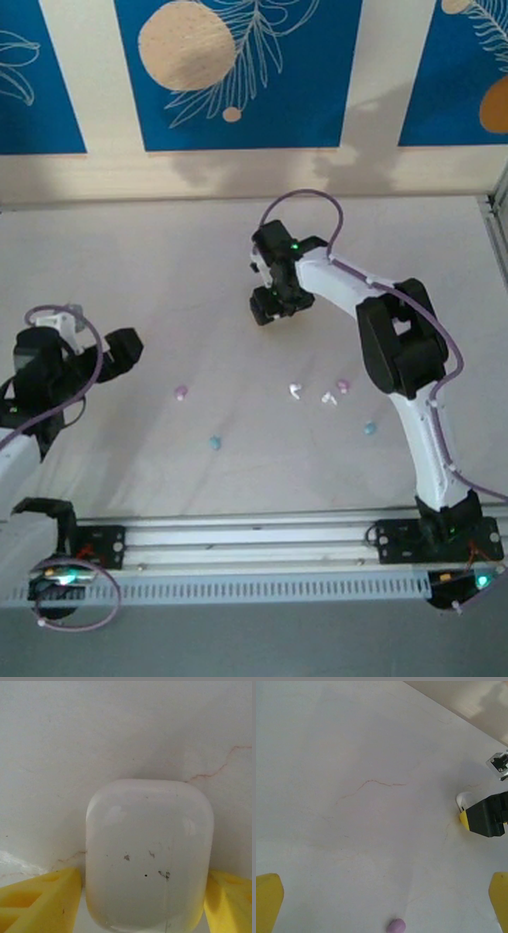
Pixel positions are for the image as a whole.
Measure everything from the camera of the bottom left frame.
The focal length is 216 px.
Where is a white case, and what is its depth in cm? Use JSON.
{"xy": [149, 856], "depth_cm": 7.2}
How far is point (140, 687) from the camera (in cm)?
7.9
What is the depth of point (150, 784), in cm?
7.4
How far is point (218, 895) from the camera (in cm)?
7.7
